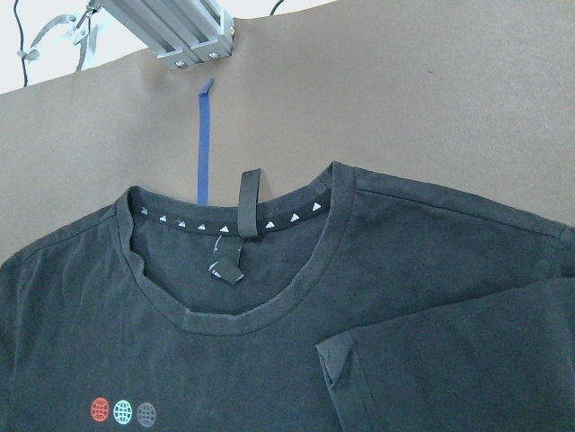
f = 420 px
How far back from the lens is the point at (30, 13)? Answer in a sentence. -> The point at (30, 13) sits about 64.8 centimetres away.
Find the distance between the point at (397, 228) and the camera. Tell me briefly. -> 28.0 centimetres, roughly.
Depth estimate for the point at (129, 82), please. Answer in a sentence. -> That's 39.5 centimetres.
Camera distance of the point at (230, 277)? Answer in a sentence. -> The depth is 30.7 centimetres.
